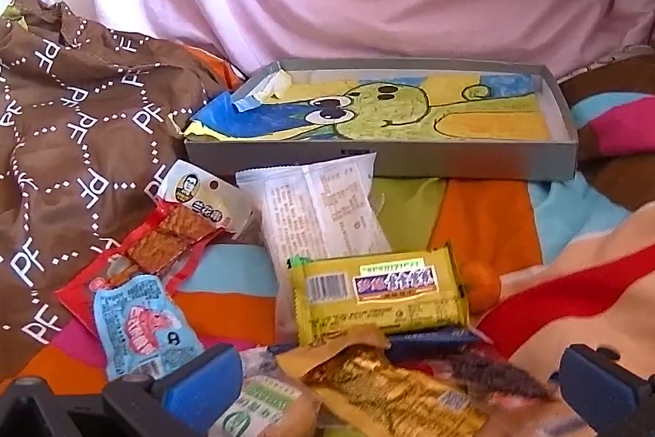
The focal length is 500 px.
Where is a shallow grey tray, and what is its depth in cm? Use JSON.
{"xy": [397, 165], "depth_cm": 40.0}
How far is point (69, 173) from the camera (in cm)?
36.1
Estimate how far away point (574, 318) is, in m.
0.27
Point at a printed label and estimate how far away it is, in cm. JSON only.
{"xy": [203, 202], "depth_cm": 38.0}
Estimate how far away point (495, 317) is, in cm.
31.3
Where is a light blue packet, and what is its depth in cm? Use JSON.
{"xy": [146, 326], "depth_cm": 28.4}
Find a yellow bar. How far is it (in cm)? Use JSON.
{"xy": [377, 293], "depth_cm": 30.4}
